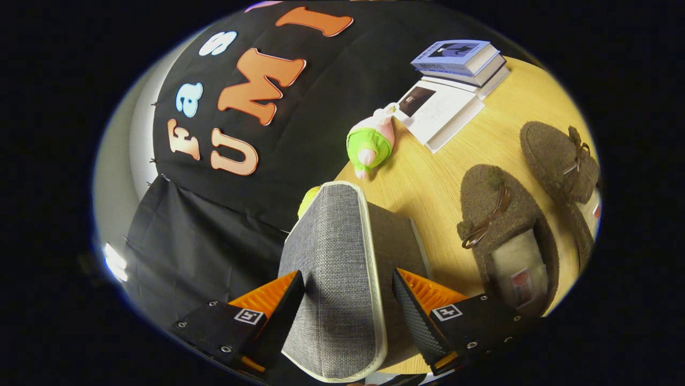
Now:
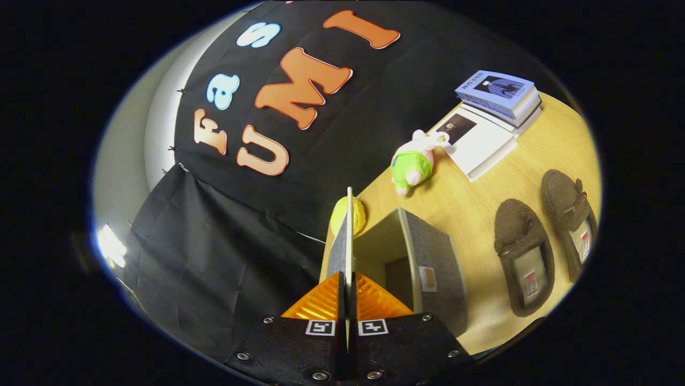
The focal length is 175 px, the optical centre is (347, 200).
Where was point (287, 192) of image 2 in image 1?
[262, 190]
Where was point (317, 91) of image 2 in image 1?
[274, 86]
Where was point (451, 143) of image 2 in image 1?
[409, 115]
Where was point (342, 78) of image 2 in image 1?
[296, 69]
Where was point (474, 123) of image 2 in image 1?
[433, 91]
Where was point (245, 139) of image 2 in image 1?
[214, 142]
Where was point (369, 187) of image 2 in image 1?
[338, 176]
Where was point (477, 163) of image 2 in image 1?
[436, 130]
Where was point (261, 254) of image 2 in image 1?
[246, 255]
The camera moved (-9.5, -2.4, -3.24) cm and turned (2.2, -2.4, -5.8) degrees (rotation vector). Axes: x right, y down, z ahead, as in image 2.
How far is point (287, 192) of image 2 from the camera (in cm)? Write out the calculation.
Match in image 1: (262, 190)
Lens distortion: too large to triangulate
Estimated depth ≈ 99.9 cm
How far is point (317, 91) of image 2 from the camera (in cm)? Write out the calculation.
Match in image 1: (274, 86)
Lens distortion: too large to triangulate
Estimated depth ≈ 57.1 cm
